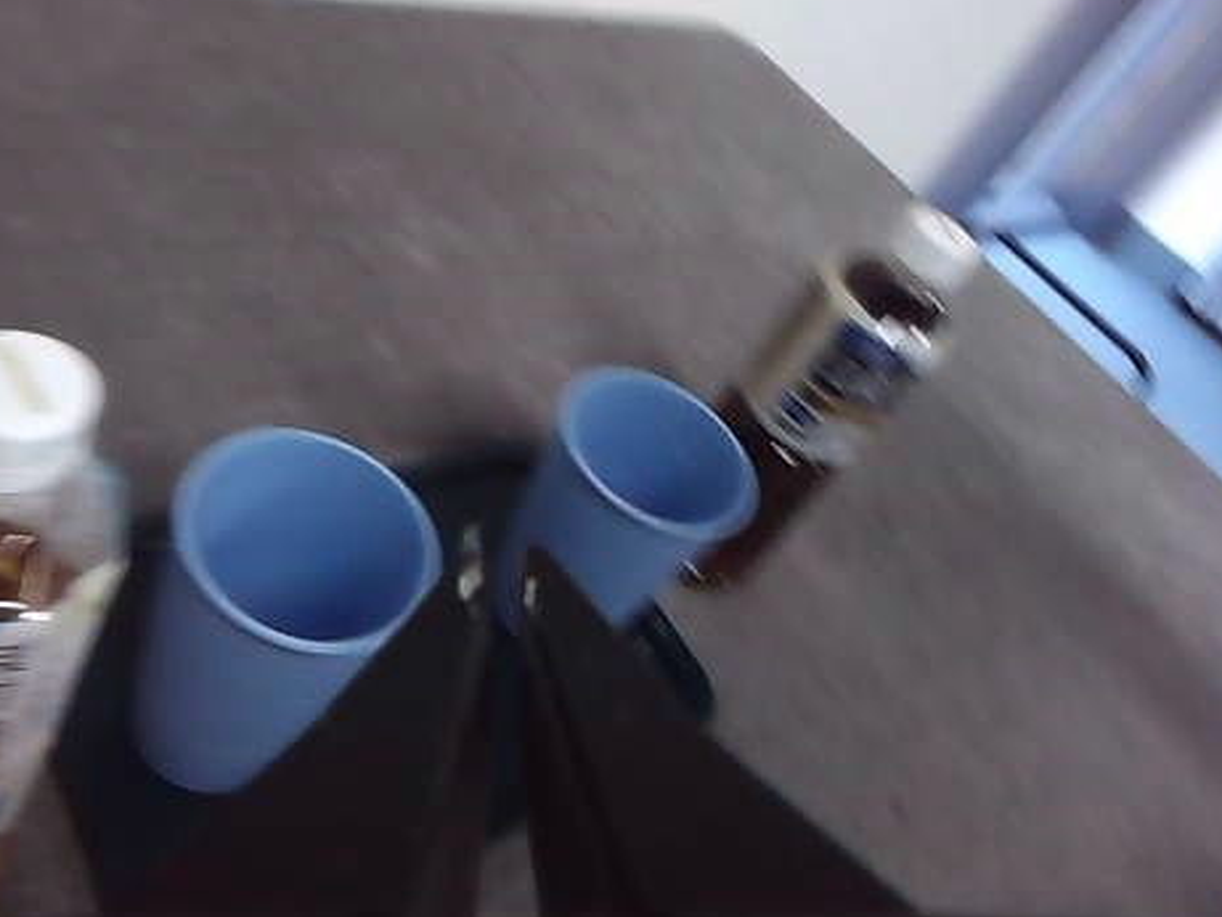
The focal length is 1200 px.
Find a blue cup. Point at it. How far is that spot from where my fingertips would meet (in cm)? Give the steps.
Where the fingertips would meet: at (514, 587), depth ≈ 12.3 cm
Blue cup: at (306, 549), depth ≈ 42.4 cm
Ahead = object depth − fingertip depth = 42.4 − 12.3 = 30.1 cm
Right of the fingertips ≈ -7.1 cm
Down from the fingertips ≈ 5.9 cm
Total distance = √(ahead² + right² + down²) = √(30.1² + (-7.1)² + 5.9²) = 31.5 cm
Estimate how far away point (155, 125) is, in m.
0.695
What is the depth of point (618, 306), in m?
0.757
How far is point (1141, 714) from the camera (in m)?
0.667
